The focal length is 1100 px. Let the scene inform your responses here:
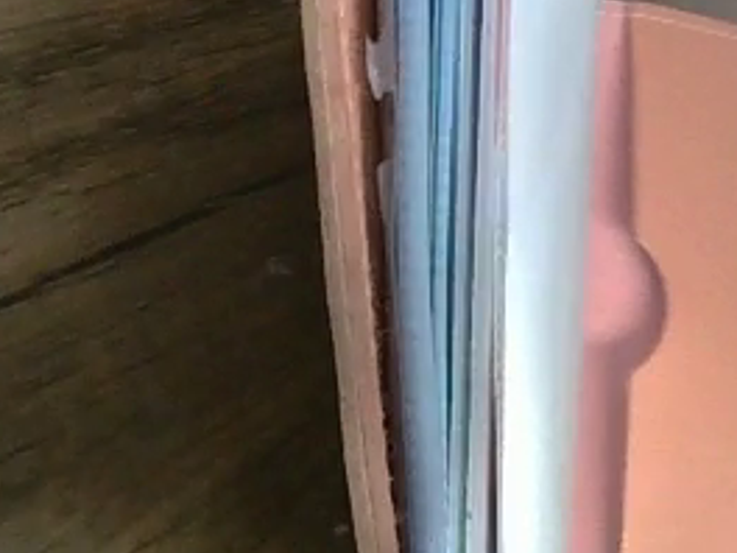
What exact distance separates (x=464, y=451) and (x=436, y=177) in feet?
0.09

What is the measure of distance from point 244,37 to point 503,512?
2.75 inches

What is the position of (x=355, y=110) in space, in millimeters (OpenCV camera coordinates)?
(-1, -15, 100)

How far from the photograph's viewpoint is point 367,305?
9.9cm

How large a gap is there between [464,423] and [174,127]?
54 mm

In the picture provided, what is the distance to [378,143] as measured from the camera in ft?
0.34

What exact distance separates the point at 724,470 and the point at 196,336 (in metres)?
0.08

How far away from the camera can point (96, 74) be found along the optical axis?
5.03 inches

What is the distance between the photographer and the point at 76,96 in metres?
0.13

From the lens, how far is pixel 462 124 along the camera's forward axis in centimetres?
10.3

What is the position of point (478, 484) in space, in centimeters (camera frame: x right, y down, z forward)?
(1.1, 2.0, 10.5)

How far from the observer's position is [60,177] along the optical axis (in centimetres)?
12.5

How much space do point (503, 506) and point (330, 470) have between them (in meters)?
0.05

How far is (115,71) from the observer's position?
0.425ft

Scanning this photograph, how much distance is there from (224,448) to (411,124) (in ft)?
0.18

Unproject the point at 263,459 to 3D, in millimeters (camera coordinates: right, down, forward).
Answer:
(-13, 23, 143)

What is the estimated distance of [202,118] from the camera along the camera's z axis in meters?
0.14

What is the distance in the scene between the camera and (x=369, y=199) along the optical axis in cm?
10.2
